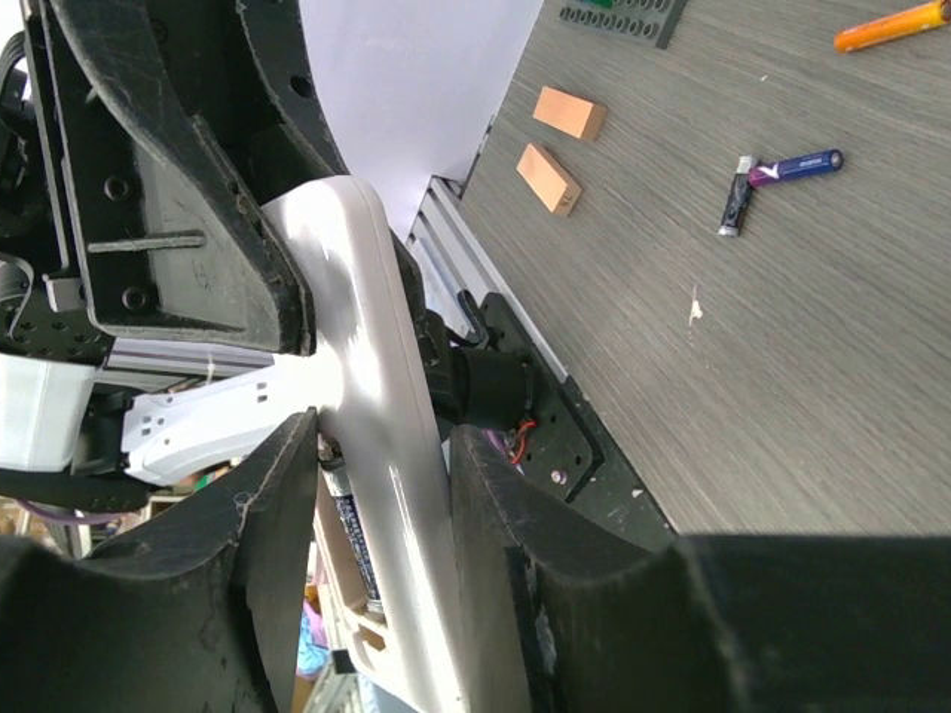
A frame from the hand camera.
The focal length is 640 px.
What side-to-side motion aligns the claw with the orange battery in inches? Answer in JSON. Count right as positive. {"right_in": 8.3}
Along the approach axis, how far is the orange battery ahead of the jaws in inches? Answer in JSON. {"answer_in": 8.4}
